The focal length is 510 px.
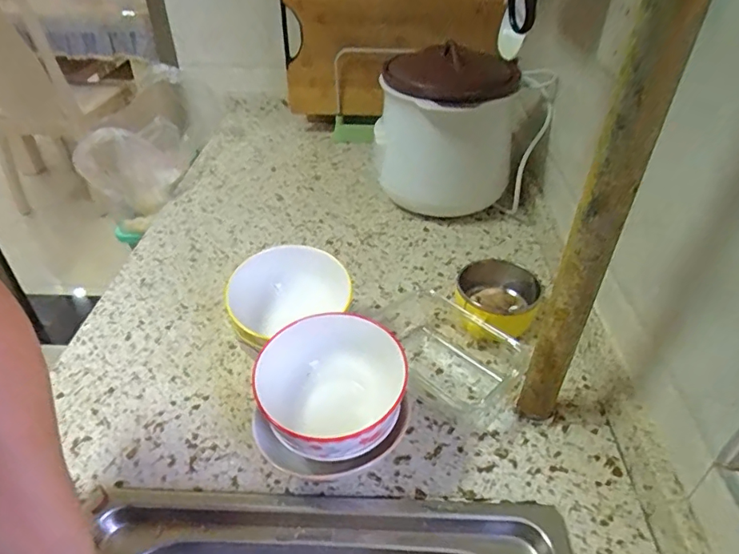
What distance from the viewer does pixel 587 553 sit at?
407mm

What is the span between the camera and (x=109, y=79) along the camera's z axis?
2.234m

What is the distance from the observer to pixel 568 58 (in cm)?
65.1

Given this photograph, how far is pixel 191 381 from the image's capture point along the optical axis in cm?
54.6

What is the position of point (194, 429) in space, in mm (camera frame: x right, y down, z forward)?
(-170, 148, 500)

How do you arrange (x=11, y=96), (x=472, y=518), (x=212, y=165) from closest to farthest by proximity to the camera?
(x=472, y=518), (x=212, y=165), (x=11, y=96)

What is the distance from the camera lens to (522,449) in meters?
0.481

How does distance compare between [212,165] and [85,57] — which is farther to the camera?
[85,57]

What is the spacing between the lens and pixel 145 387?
1.766 feet

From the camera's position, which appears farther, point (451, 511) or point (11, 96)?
point (11, 96)

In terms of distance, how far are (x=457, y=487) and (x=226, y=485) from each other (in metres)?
0.203

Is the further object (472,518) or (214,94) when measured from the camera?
(214,94)

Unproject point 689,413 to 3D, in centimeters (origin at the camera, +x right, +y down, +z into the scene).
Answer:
(26.0, 11.1, 41.8)

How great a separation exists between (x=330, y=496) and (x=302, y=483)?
0.094 ft

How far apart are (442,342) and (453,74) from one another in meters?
0.358

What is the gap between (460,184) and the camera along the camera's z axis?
77.5cm

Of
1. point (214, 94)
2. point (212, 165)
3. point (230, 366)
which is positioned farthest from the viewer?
point (214, 94)

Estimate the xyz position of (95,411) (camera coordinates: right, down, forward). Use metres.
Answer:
(-0.274, 0.134, 0.515)

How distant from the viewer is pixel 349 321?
46.5cm

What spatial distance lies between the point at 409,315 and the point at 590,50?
361mm

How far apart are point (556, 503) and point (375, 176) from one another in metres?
0.584

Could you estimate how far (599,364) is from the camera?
0.530 metres

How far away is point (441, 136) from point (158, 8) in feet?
2.286
